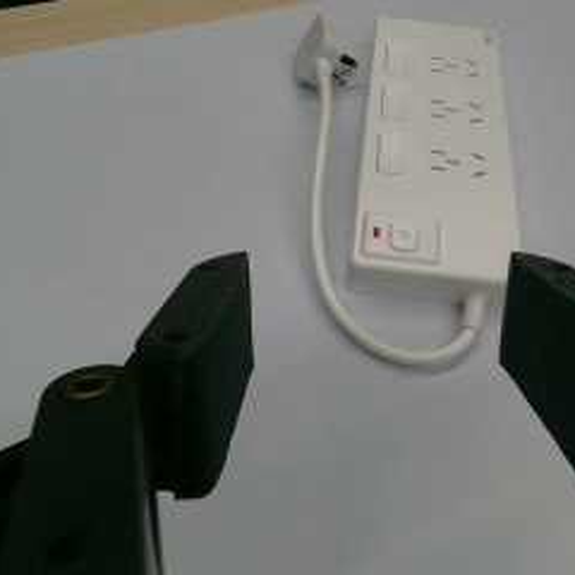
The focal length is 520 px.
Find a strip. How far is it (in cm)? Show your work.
Pixel: (442, 154)
Edges: (363, 154), (511, 169)
Size in the image = sqrt((511 - 363)**2 + (169 - 154)**2) = 149 px
Physical size ~ 8.3 cm
Distance from the camera = focal length * physical size / size in the image = 520 * 8.3 / 149 = 29.0 cm
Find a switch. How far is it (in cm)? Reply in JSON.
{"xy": [403, 235], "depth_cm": 25.8}
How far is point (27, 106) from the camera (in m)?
0.325
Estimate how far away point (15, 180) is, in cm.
29.3
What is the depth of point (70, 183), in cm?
29.5
